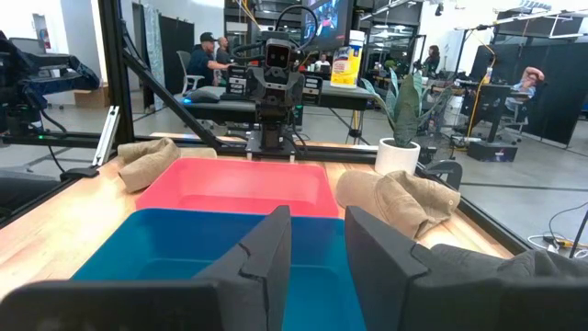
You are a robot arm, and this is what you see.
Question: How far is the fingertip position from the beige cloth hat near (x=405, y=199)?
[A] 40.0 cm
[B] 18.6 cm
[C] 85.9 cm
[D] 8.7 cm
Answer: [A]

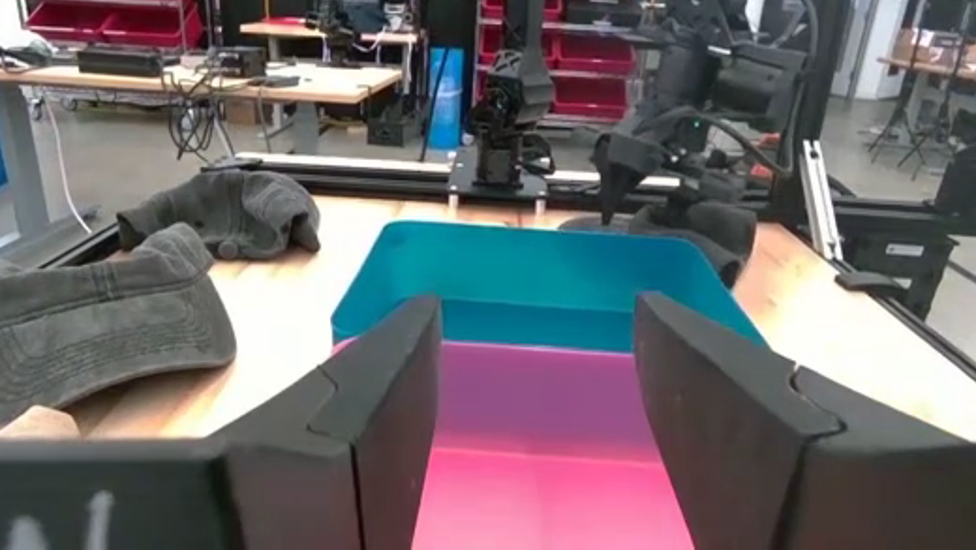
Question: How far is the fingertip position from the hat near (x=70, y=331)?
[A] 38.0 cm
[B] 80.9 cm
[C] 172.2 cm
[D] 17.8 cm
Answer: [A]

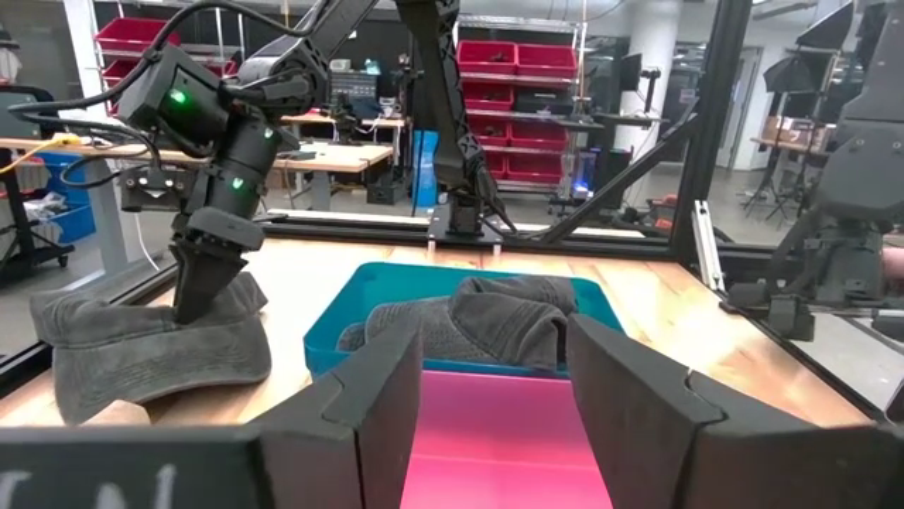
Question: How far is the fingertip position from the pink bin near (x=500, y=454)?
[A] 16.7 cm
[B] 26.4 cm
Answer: [B]

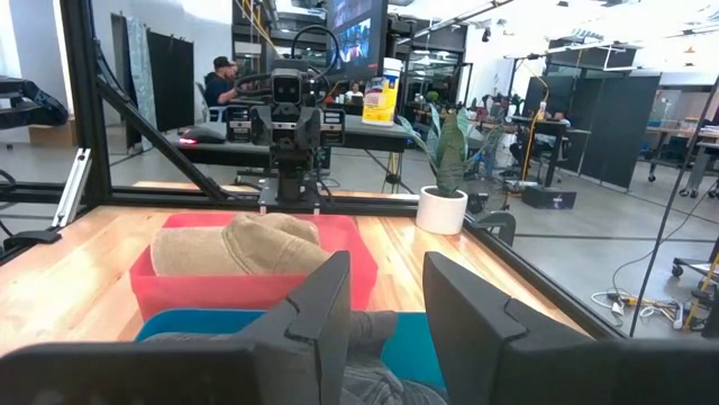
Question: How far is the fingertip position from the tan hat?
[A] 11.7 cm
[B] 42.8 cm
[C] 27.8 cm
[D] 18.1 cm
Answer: [C]

